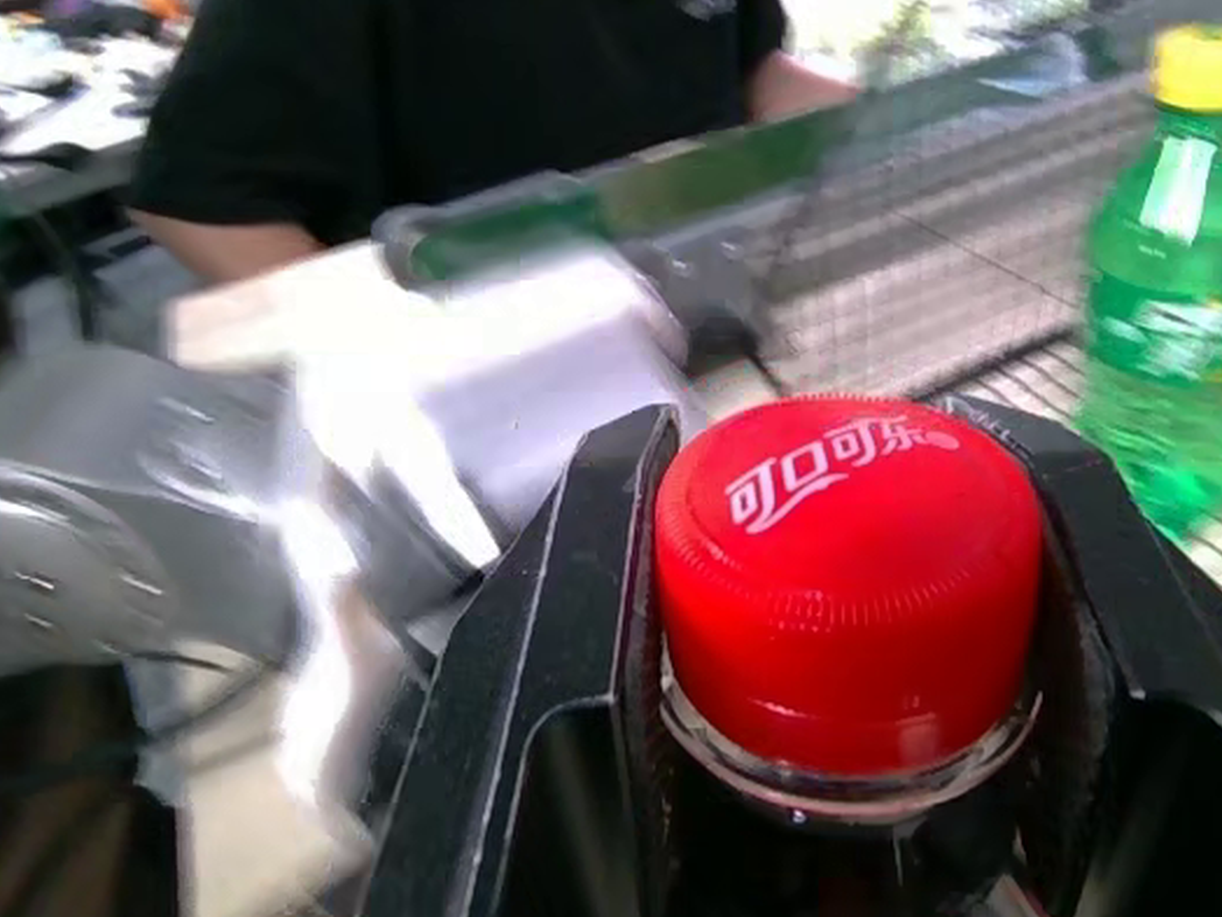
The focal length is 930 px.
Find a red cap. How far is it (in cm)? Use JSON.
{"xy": [847, 561], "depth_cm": 6.3}
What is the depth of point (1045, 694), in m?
0.069
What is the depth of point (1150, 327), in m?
0.252
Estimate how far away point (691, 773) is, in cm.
6.9
